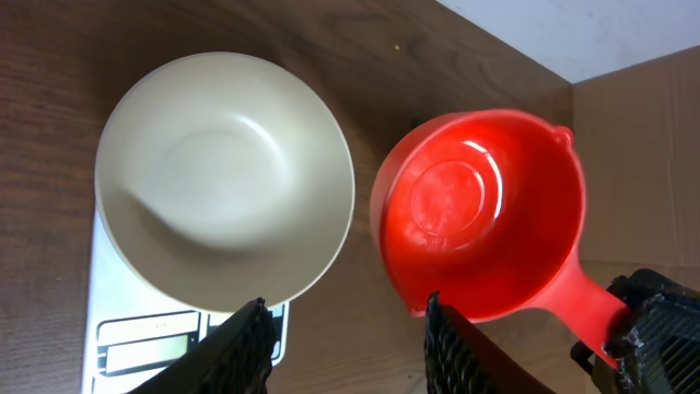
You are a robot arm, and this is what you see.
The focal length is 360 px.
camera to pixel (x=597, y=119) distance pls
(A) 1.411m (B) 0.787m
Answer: B
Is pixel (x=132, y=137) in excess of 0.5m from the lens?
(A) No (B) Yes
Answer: A
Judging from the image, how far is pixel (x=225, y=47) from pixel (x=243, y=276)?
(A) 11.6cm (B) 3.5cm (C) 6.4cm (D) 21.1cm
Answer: D
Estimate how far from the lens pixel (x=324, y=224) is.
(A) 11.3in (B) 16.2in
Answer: A
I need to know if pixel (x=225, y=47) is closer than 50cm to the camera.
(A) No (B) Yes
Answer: B
